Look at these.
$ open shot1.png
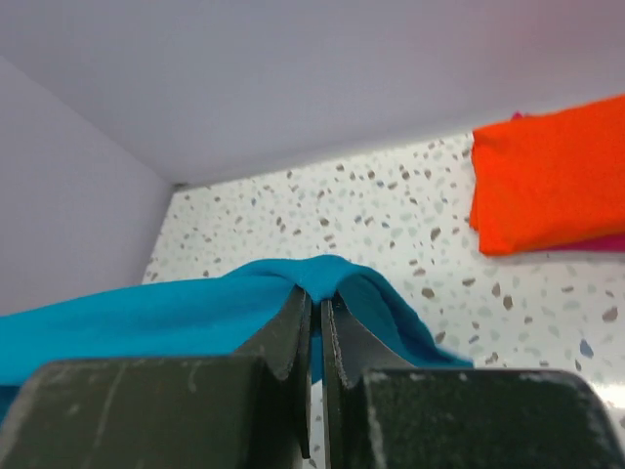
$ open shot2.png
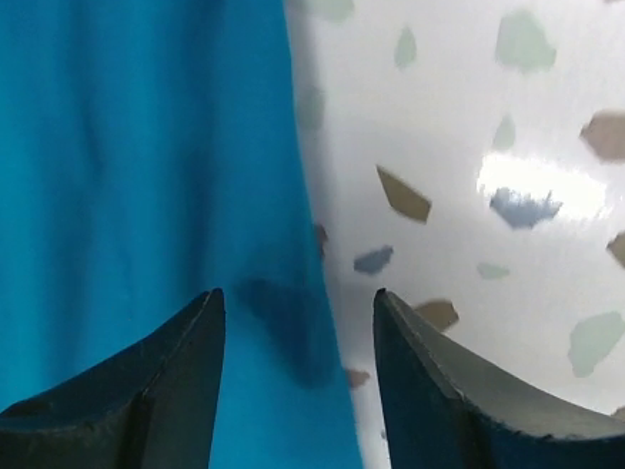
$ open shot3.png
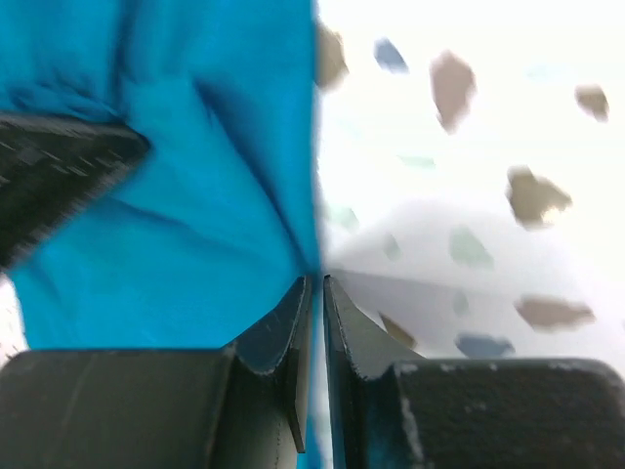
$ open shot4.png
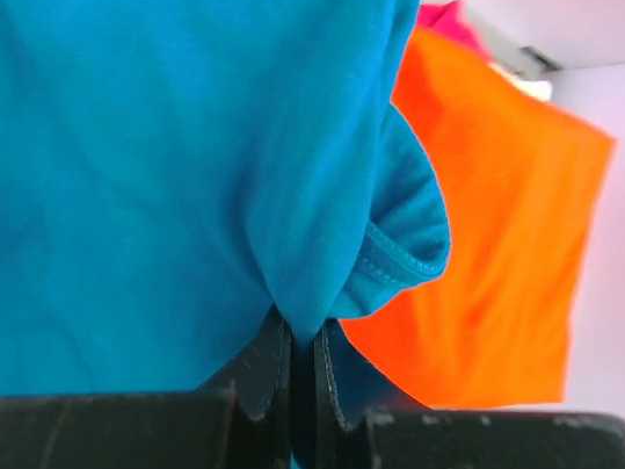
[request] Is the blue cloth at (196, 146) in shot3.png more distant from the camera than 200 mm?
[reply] nope
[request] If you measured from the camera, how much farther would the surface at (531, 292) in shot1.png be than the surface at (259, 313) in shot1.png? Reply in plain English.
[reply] That's about 358 mm.
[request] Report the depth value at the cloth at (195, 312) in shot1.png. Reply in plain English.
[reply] Roughly 173 mm from the viewpoint.
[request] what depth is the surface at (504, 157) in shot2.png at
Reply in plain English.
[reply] Its depth is about 136 mm.
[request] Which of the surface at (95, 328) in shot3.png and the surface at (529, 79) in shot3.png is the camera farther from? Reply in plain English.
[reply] The surface at (95, 328) in shot3.png is the more distant one.
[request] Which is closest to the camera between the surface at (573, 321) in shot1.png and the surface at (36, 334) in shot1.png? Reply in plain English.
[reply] The surface at (36, 334) in shot1.png, I think.
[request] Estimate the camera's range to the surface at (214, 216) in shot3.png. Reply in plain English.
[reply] I'd say 156 mm.
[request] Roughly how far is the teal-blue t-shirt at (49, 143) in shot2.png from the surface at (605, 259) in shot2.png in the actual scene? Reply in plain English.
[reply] About 149 mm apart.
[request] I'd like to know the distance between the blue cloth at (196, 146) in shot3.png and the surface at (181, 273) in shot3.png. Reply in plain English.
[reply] They're about 57 mm apart.
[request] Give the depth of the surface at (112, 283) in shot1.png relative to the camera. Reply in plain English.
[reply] I'd estimate 913 mm.
